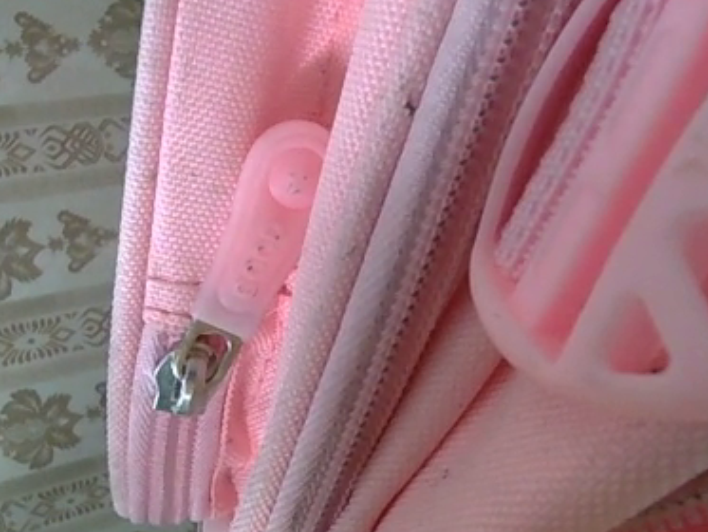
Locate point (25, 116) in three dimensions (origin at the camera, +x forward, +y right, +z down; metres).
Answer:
(0.543, -0.239, -0.107)

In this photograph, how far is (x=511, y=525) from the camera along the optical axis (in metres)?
0.072

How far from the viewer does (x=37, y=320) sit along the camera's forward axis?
22.18 inches

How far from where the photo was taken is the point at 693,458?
0.064 meters

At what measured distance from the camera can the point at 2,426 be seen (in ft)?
1.844

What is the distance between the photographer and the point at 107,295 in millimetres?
586

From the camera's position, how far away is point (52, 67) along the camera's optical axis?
54.7 cm

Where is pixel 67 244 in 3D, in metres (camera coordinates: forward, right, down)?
(0.567, -0.220, -0.016)

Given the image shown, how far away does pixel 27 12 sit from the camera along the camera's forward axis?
535 mm

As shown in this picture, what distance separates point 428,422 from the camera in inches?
3.21

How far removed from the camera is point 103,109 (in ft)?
1.860

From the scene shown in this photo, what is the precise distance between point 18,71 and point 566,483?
0.558 m

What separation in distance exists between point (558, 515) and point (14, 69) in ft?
1.832

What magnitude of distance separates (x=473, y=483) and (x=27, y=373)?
0.561 metres

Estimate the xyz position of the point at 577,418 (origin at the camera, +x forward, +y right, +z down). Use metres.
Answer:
(0.069, 0.021, 0.014)

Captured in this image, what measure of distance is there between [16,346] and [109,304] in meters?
0.076
